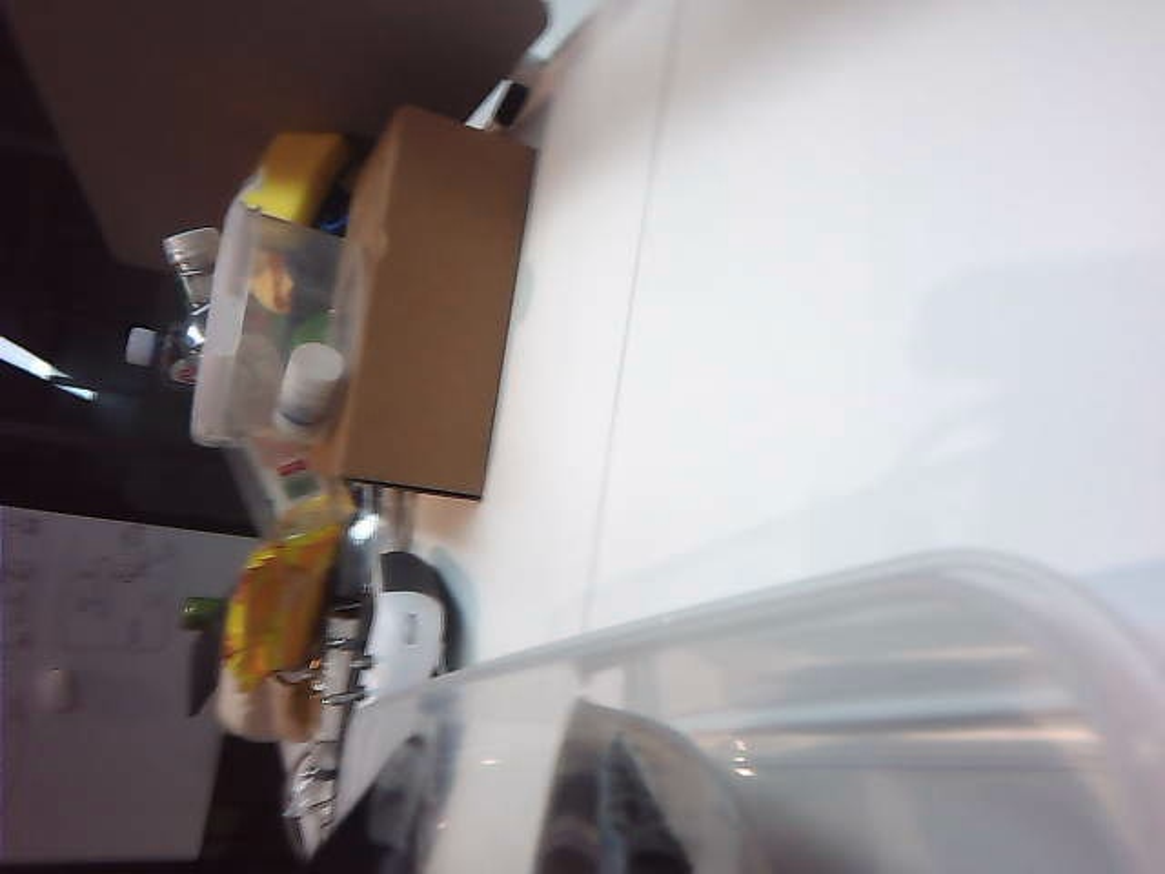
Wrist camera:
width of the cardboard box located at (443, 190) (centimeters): 9.0
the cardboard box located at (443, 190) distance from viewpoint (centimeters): 53.2
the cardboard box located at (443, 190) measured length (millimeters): 236
